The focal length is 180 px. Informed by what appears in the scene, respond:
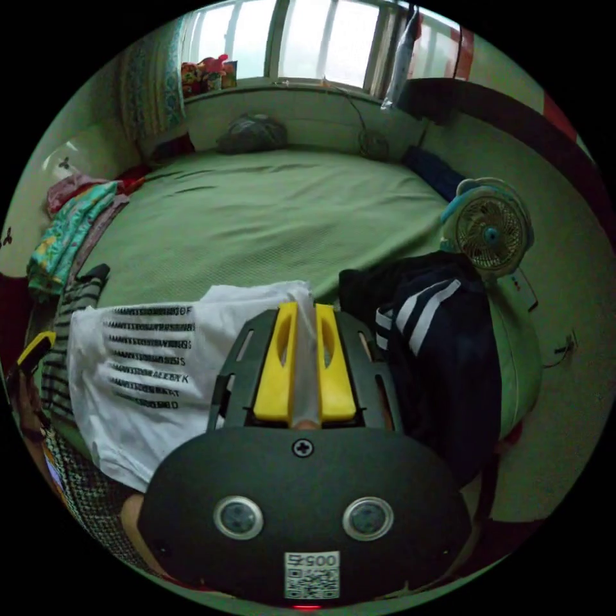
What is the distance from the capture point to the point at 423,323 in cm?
14.1

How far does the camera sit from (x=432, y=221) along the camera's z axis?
0.47m

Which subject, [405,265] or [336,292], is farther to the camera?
[336,292]

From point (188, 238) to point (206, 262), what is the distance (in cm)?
11.6

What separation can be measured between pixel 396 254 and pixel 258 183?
522 mm

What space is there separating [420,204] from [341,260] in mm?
546

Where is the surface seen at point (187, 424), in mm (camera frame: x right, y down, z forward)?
(-179, 164, 193)

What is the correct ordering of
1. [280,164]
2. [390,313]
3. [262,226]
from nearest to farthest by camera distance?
[390,313], [262,226], [280,164]

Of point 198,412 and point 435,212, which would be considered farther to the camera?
point 435,212

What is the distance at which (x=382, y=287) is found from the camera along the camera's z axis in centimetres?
21.3

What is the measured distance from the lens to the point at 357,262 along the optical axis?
0.35 meters

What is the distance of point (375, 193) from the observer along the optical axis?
22.02 inches

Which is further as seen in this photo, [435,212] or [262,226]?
[435,212]

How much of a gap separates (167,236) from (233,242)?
0.21 m

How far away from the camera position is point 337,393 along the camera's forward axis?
0.07 metres

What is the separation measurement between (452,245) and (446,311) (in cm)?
39.1

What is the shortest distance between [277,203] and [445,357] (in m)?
0.52

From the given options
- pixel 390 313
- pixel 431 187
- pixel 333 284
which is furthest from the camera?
pixel 431 187

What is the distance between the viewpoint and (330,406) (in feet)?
0.20

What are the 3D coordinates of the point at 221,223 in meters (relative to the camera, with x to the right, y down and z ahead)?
(-0.224, -0.219, 0.386)

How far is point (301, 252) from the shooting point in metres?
0.36

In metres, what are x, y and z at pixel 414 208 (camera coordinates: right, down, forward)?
(0.383, -0.379, 0.538)

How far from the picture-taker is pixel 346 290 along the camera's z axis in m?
0.25
